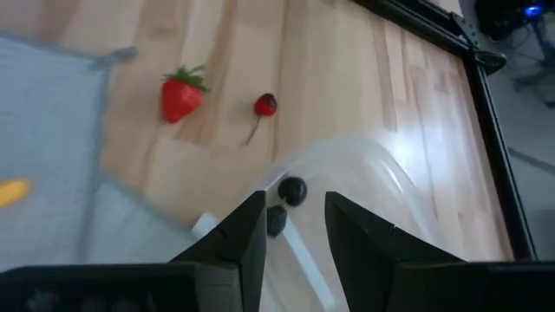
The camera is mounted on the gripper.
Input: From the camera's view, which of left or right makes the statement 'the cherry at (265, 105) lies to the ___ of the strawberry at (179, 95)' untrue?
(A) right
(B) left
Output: B
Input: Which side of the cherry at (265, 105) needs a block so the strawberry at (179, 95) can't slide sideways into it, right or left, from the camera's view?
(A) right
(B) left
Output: B
